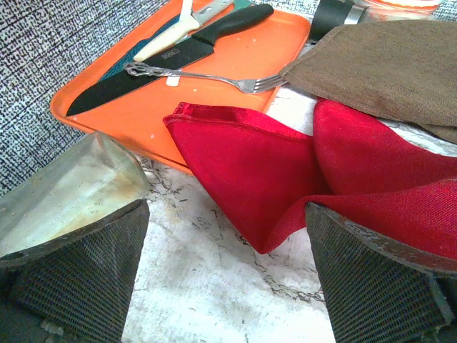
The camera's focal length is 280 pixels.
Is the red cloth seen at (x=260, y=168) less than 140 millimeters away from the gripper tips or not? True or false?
True.

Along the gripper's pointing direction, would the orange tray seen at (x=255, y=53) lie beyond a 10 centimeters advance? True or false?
True.

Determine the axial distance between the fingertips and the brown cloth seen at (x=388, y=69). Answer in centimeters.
16.5 centimeters.

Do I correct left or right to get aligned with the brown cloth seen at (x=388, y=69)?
Right.

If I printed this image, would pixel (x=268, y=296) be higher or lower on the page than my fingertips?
Lower.

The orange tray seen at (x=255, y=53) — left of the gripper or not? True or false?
False.

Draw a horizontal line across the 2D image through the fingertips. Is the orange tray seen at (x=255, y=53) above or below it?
Above.

